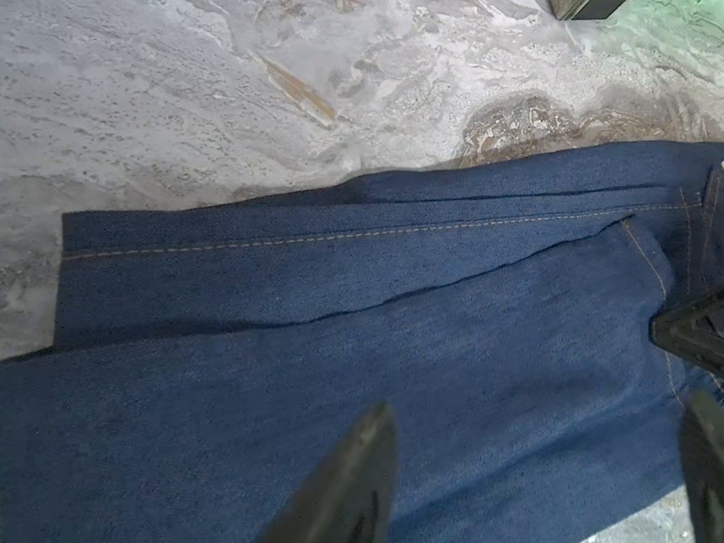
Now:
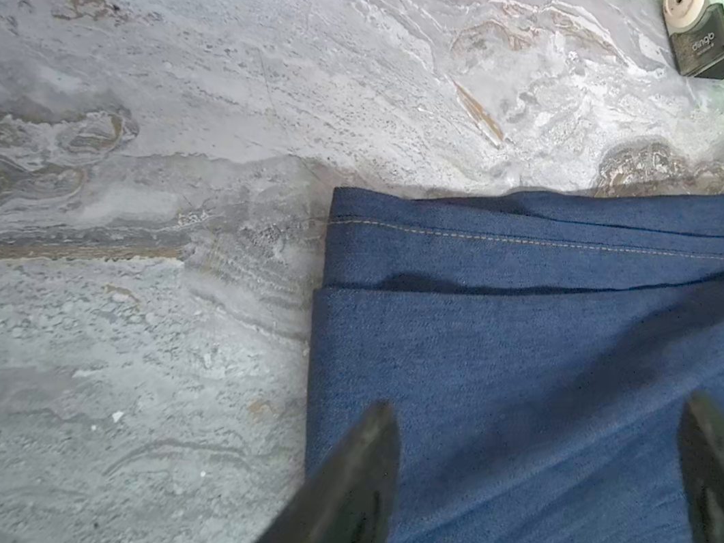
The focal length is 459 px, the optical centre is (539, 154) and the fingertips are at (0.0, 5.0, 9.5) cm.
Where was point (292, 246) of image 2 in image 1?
[37, 289]
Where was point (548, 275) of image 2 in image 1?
[397, 267]
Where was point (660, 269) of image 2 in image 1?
[536, 237]
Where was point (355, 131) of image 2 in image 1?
[122, 134]
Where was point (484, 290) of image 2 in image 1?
[312, 298]
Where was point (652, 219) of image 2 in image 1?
[522, 184]
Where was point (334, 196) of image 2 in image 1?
[64, 226]
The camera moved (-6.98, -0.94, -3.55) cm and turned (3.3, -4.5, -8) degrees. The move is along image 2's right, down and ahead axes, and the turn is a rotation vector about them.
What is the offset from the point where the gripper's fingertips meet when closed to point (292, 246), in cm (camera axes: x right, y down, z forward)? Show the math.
Match in image 1: (37, 289)
Lens distortion: small
Without the rotation = (37, 289) rotated by (-3.3, 4.5, 8) degrees = (90, 242)
Shift in x = 90 - 292 = -202 px
Pixels from centre = 90 - 539 = -449 px
Depth = (focal length * move right - pixels from centre * move ahead) / shift = (459 * (-6.98) - (-449) * (-3.55)) / (-202) = (-3203.82 - 1593.95) / (-202) = -4797.77 / (-202) = 23.8 cm
Right of the camera ≈ -12.8 cm
Down from the camera ≈ 4.4 cm
From the fingertips = (right, down, depth) - fingertips = (-12.8, 4.4, 23.8) - (0.0, 5.0, 9.5) = (-12.8, -0.6, 14.3) cm
If I closed now, would that point be between the fingertips? no
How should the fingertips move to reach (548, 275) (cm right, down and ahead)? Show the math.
Match in image 1: (397, 267)
Lens distortion: small
Without the rotation = (397, 267) rotated by (-3.3, 4.5, 8) degrees = (418, 274)
Shift in x = 418 - 548 = -130 px
Pixels from centre = 418 - 539 = -121 px
Depth = (focal length * move right - pixels from centre * move ahead) / shift = (459 * (-6.98) - (-121) * (-3.55)) / (-130) = (-3203.82 - 429.55) / (-130) = -3633.37 / (-130) = 27.9 cm
Right of the camera ≈ 0.6 cm
Down from the camera ≈ 6.8 cm
From the fingertips = (right, down, depth) - fingertips = (0.6, 6.8, 27.9) - (0.0, 5.0, 9.5) = (0.6, 1.8, 18.4) cm
If I closed now, would that point be between the fingertips? no
